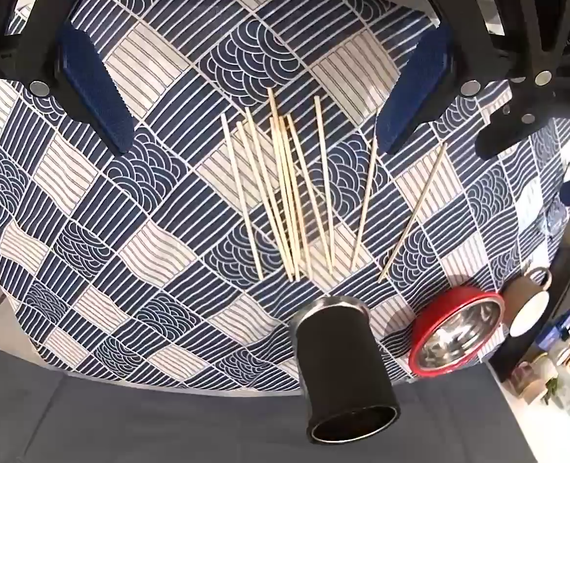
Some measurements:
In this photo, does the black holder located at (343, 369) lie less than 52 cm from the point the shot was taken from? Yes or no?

Yes

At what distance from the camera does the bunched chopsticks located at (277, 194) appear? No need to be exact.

31 cm

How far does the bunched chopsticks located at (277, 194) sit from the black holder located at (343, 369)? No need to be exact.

20 cm

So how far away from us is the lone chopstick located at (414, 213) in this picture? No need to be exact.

33 cm

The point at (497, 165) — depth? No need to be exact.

32 cm

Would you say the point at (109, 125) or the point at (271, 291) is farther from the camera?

The point at (271, 291)

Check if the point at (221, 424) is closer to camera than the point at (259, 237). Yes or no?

No

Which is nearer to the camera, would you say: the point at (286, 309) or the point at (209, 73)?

The point at (209, 73)

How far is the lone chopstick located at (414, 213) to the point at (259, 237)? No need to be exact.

18 cm

